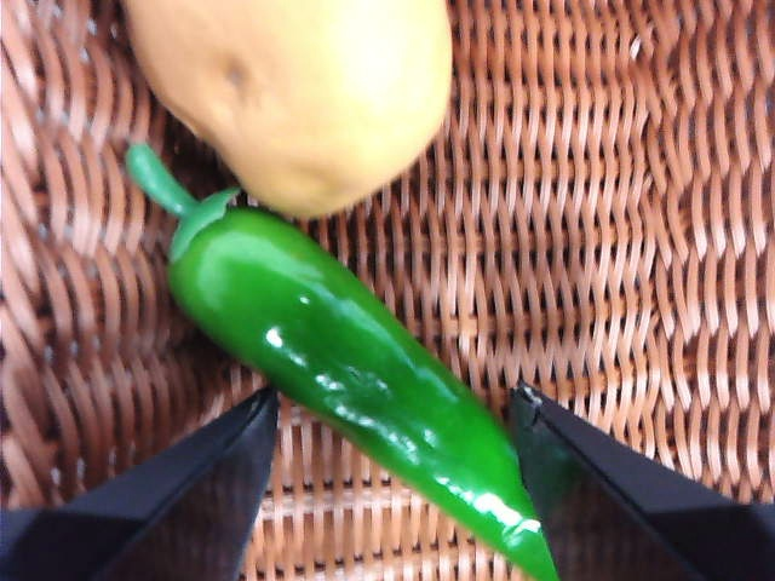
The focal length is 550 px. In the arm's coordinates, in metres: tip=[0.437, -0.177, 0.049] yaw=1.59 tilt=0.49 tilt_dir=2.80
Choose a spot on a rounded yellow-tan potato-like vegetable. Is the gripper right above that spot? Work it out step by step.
Rounded yellow-tan potato-like vegetable: at (290, 91)
Where the gripper would land: (396, 402)
Gap right in the picture ≈ -0.025 m
Gap up in the picture ≈ 0.059 m
Picture right, in the arm's axes = (cos(yaw), sin(yaw)) = (cos(1.59), sin(1.59)) = (-0.019, 1.000)
Picture up, in the arm's axes = (-sin(yaw), cos(yaw)) = (-1.000, -0.019)
Move = gap right × picture right + gap up × picture up = -0.025 × (-0.019, 1.000) + 0.059 × (-1.000, -0.019) = (-0.059, -0.026) m
Goal = tip + move = (0.437, -0.177) + (-0.059, -0.026) = (0.378, -0.203) m
Distance to move = √((-0.059)² + (-0.026)²) = 0.064 m
Lined up (within 0.02 m)? 0.064 ≥ 0.02, so no
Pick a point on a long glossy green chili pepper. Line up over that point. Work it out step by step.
Long glossy green chili pepper: at (346, 369)
Where the gripper would land: (396, 402)
Gap right in the picture ≈ -0.013 m
Gap up in the picture ≈ 0.008 m
Picture right, in the arm's axes = (cos(yaw), sin(yaw)) = (cos(1.59), sin(1.59)) = (-0.019, 1.000)
Picture up, in the arm's axes = (-sin(yaw), cos(yaw)) = (-1.000, -0.019)
Move = gap right × picture right + gap up × picture up = -0.013 × (-0.019, 1.000) + 0.008 × (-1.000, -0.019) = (-0.008, -0.013) m
Goal = tip + move = (0.437, -0.177) + (-0.008, -0.013) = (0.429, -0.190) m
Distance to move = √((-0.008)² + (-0.013)²) = 0.015 m
Lined up to begin with (within 0.02 m)? 0.015 < 0.02, so yes
